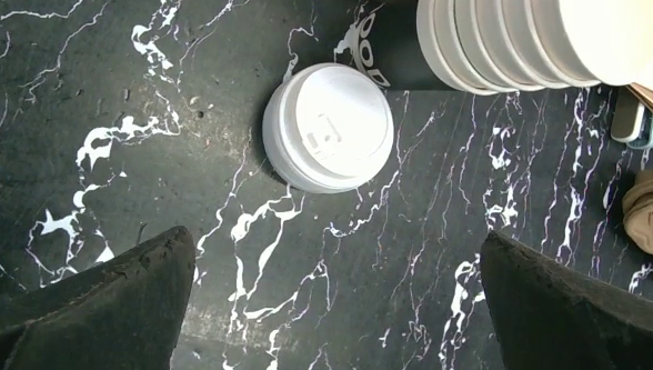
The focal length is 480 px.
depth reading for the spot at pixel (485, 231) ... 451 millimeters.
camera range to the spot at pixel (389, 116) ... 345 millimeters.
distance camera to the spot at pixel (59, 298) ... 89 millimeters.
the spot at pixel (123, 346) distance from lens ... 102 millimeters.
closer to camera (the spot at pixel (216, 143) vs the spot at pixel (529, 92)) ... The spot at pixel (216, 143).
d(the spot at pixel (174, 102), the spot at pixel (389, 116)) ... 147 millimeters.
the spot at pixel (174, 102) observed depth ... 313 millimeters.
